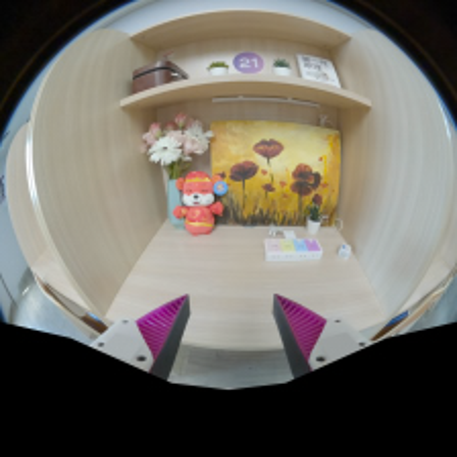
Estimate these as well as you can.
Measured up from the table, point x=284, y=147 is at 30.2 centimeters.
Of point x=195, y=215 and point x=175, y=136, point x=175, y=136 is higher.
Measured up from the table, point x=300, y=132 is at 36.1 centimeters.
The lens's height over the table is 36.8 centimeters.
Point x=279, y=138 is 33.4 centimeters above the table.
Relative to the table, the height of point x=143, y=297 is 0.0 centimeters.
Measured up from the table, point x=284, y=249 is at 3.6 centimeters.
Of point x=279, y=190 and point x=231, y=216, point x=231, y=216 is lower.
